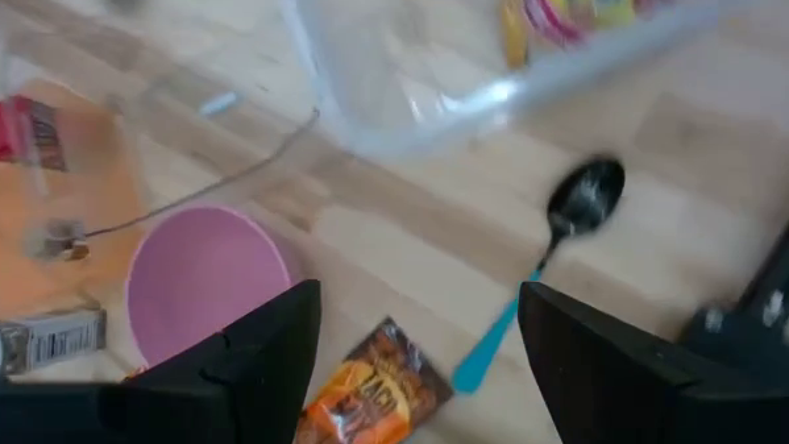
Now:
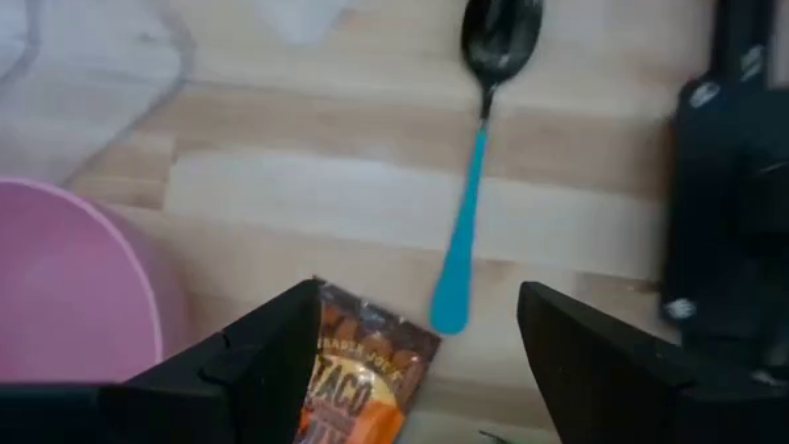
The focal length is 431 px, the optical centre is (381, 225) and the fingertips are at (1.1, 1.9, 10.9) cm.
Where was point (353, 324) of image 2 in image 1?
[401, 357]
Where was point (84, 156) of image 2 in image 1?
[274, 179]
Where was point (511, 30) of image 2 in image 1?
[587, 210]
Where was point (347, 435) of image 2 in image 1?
[372, 424]
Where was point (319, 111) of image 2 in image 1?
[434, 210]
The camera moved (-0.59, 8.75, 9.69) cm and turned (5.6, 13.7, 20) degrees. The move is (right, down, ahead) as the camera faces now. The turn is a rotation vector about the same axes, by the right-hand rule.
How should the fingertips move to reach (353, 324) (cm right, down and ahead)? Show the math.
In image 1: (401, 357)
Lens distortion: small
With the camera's turn undone = (401, 357) rotated by (-5.6, -13.7, -20) degrees = (352, 407)
Shift in y = 407 - 324 = 83 px
Pixels from centre = 407 - 225 = 182 px
Depth = (focal length · move down - pixels from centre · move ahead) / shift = (431 · 8.75 - 182 · 9.69) / 83 = (3771.25 - 1763.58) / 83 = 2007.67 / 83 = 24.2 cm
Right of the camera = (x - centre x) · depth / focal length = (353 - 381) · 24.2 / 431 = -1.6 cm
Down from the camera = (y - centre y) · depth / focal length = (324 - 225) · 24.2 / 431 = 5.6 cm
Offset = (right, down, depth) - fingertips = (-1.6, 5.6, 24.2) - (1.1, 1.9, 10.9) = (-2.7, 3.7, 13.3) cm
Would the fingertips close on that exact spot? no
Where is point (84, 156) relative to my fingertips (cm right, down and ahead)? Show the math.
In image 1: (274, 179)
Lens distortion: small
With the camera's turn undone = (274, 179) rotated by (-5.6, -13.7, -20) degrees = (155, 280)
Shift in y = 280 - 156 = 124 px
Pixels from centre = 280 - 225 = 55 px
Depth = (focal length · move down - pixels from centre · move ahead) / shift = (431 · 8.75 - 55 · 9.69) / 124 = (3771.25 - 532.95) / 124 = 3238.3 / 124 = 26.1 cm
Right of the camera ≈ -18.2 cm
Down from the camera ≈ -4.2 cm
Offset = (right, down, depth) - fingertips = (-18.2, -4.2, 26.1) - (1.1, 1.9, 10.9) = (-19.3, -6.1, 15.2) cm
Would the fingertips close on that exact spot? no
